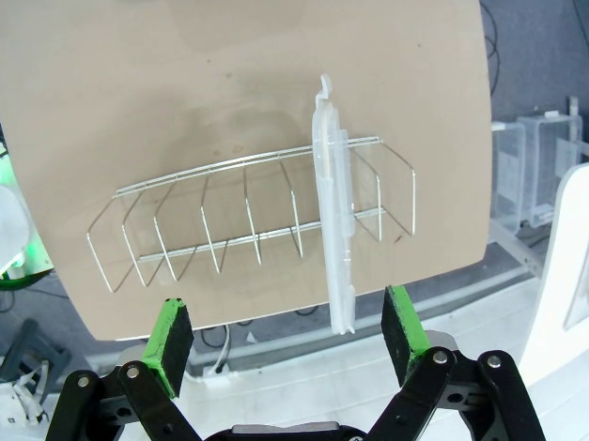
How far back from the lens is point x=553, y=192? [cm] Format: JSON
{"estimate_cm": 145.7}
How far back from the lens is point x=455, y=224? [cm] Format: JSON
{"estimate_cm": 40.5}
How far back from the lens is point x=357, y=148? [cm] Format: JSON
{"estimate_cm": 36.2}
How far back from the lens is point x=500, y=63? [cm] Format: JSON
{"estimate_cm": 118.6}
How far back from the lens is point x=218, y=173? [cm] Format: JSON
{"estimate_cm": 36.3}
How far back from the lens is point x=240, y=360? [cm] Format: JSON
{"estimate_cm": 165.5}
